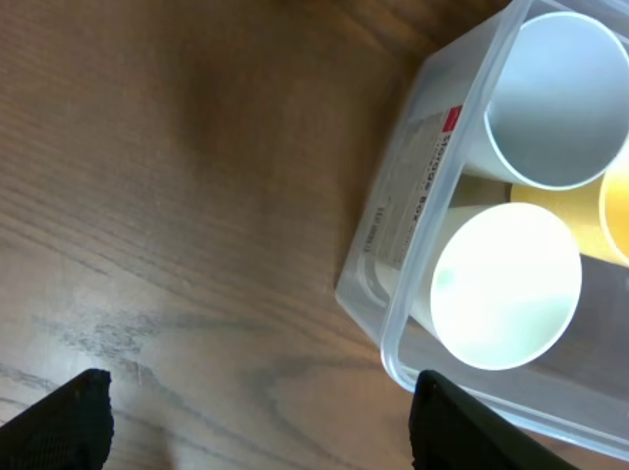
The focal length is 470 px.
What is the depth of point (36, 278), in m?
0.257
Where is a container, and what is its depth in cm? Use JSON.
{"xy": [611, 392], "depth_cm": 33.2}
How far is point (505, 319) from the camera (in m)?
0.214
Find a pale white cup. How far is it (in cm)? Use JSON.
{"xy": [499, 289], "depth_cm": 21.3}
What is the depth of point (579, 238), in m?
0.238
